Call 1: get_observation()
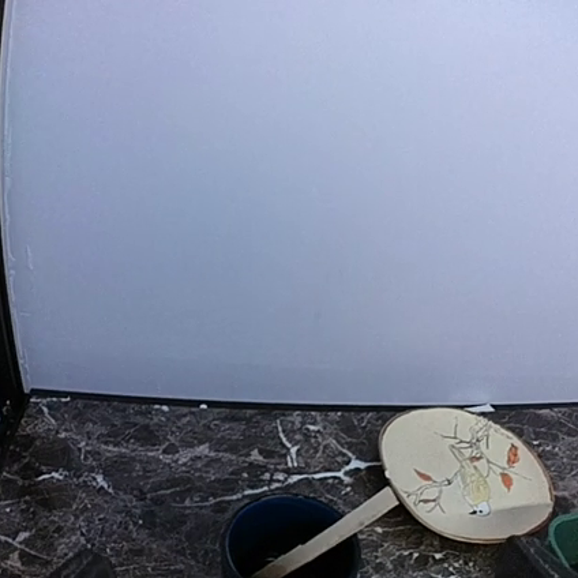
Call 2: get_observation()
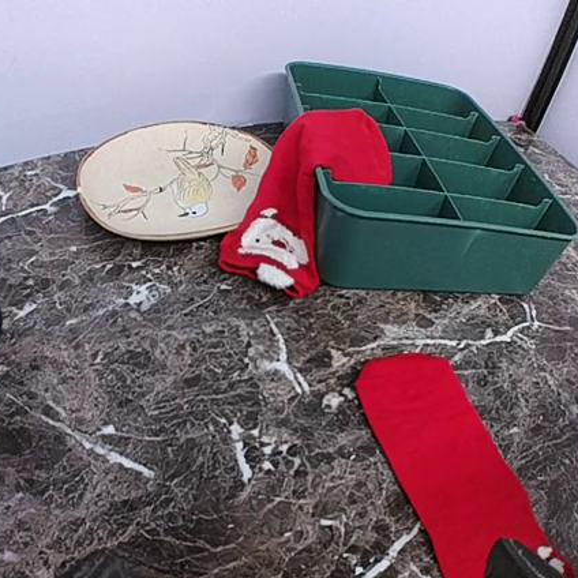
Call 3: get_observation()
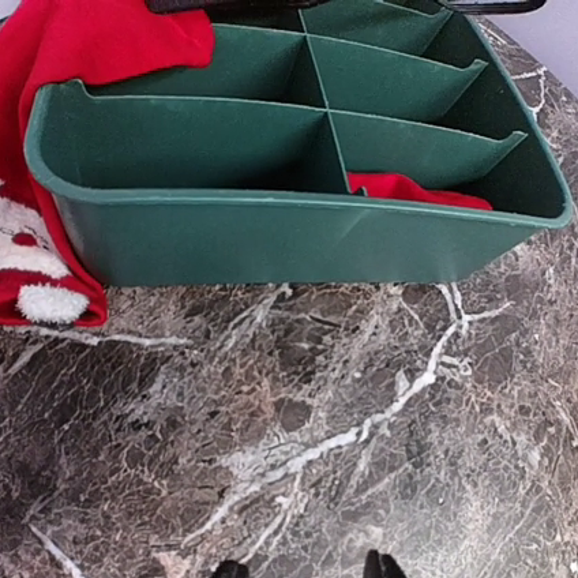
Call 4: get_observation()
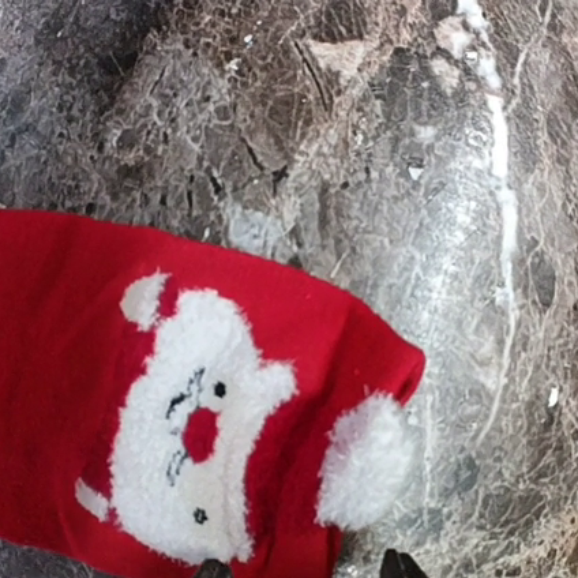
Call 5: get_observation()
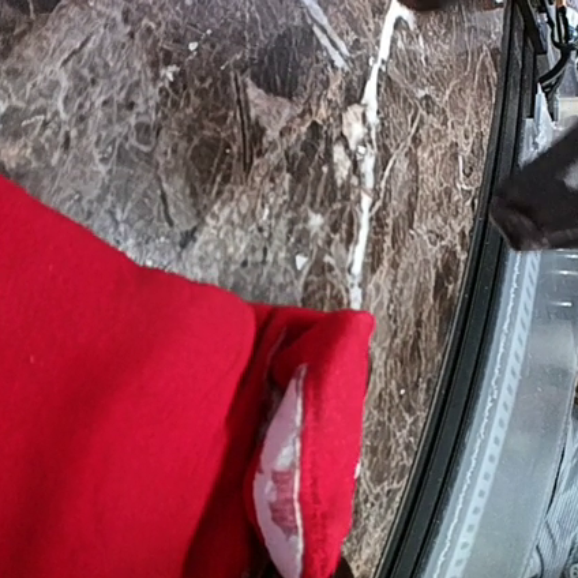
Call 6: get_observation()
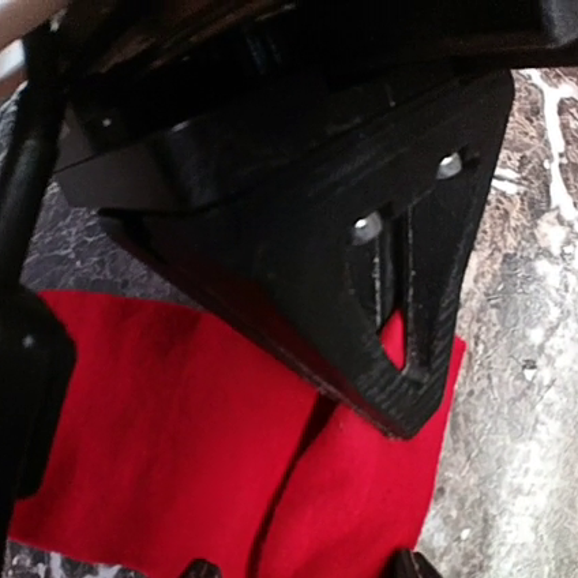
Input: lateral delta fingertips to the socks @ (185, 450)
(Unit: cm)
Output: left: 3.2
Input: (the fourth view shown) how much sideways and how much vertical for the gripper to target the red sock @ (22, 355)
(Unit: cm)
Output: left: 6.2 / up: 4.2
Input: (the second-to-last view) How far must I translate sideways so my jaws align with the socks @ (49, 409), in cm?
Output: left: 3.7
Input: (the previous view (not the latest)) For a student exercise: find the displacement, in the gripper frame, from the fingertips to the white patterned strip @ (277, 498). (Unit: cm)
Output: left: 0.6 / up: 2.3 / back: 0.0
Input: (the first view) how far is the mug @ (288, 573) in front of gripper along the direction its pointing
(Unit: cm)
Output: 13.9
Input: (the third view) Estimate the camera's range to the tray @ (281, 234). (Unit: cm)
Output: 17.0
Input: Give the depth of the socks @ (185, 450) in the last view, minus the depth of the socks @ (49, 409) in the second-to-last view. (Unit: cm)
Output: 6.0
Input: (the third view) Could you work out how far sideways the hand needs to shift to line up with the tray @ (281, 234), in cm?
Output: left: 0.8
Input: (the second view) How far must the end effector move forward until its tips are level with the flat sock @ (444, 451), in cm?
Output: 16.8
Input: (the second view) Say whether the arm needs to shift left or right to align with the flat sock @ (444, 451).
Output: right
